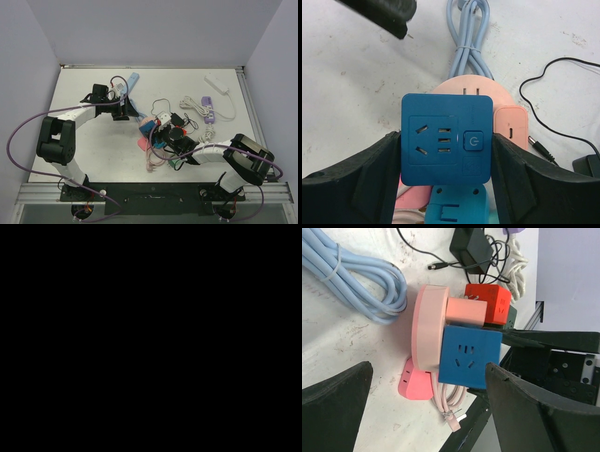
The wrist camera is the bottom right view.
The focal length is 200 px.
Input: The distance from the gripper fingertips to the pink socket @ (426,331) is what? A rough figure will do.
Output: ~2 in.
